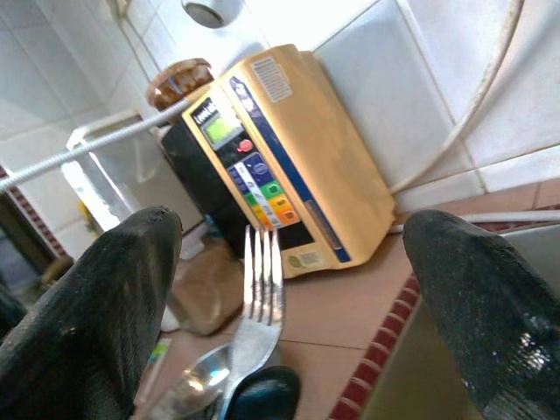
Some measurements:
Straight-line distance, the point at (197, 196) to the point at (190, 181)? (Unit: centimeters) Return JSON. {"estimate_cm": 2.6}
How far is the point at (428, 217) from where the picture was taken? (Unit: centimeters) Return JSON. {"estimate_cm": 9.1}
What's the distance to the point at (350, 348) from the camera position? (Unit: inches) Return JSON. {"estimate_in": 12.8}
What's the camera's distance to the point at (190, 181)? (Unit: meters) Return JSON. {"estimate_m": 0.538}
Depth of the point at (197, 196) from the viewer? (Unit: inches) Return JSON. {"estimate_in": 21.4}
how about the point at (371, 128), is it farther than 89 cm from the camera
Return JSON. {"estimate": false}
